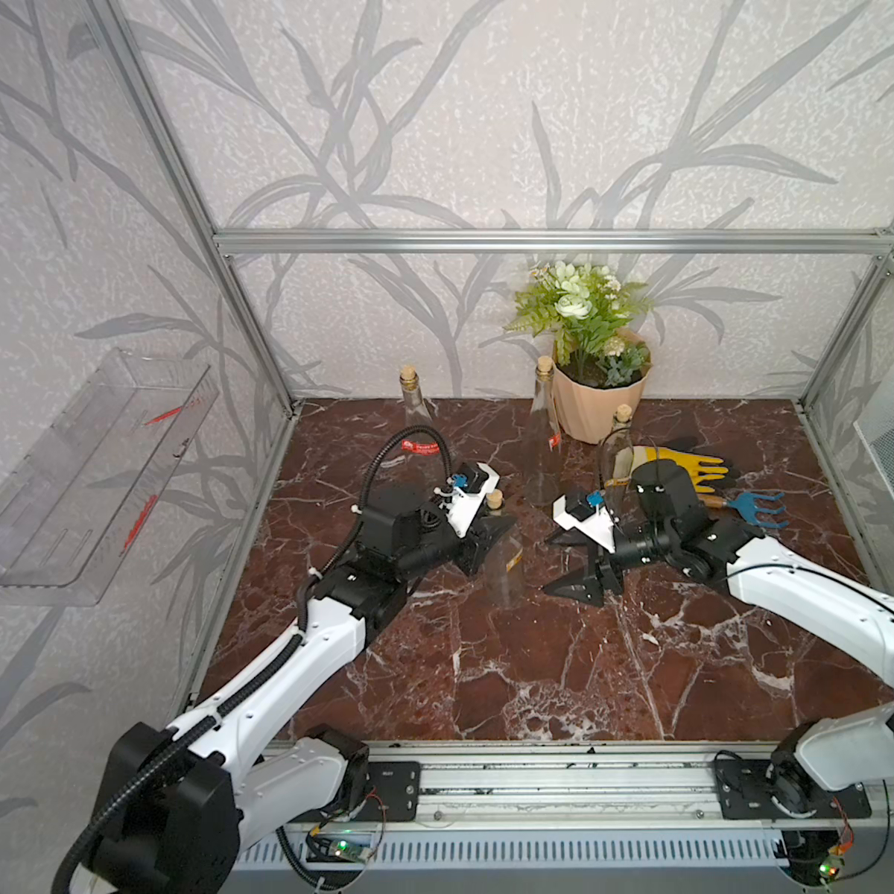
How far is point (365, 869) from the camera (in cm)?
69.6
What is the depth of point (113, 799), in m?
0.405
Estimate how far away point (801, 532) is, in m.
1.020
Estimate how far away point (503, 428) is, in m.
1.202
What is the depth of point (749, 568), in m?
0.567
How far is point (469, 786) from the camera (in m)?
0.765
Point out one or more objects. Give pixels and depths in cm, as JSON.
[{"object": "green artificial plant", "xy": [589, 312], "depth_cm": 96.3}, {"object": "pink flower pot", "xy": [585, 413], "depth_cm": 105.7}, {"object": "tall slim glass bottle", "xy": [542, 444], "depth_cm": 95.0}]
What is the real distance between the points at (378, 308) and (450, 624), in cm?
62.2
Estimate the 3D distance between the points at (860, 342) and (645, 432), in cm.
46.0
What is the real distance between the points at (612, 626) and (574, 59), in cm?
85.9
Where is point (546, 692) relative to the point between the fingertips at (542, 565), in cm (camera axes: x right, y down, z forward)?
0.9, 21.3, 8.7
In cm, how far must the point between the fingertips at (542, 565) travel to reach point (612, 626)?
23.9
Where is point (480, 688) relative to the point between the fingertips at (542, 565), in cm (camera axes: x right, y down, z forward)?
-9.3, 21.0, 9.5
